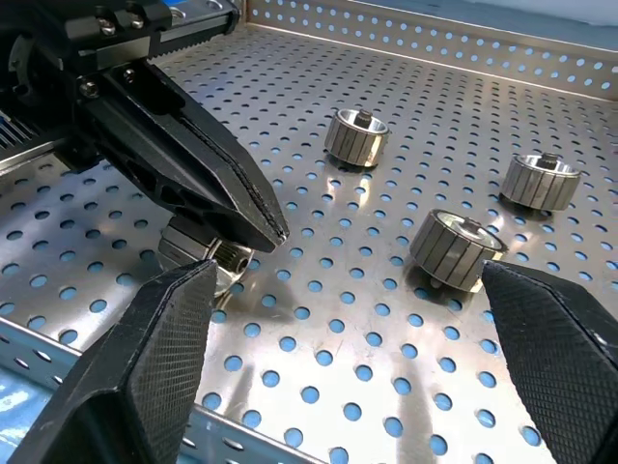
Query: Give me the depth of the surface at (264, 159). Give it in cm.
Result: I'd estimate 24.6 centimeters.
Query: whether the surface at (78, 322) is farther from the viewer than the surface at (547, 238)
Return a boolean.
Result: false
Query: Please report the distance between the lens and the surface at (427, 231). Give it in cm.
Result: It's 18.3 centimeters away.
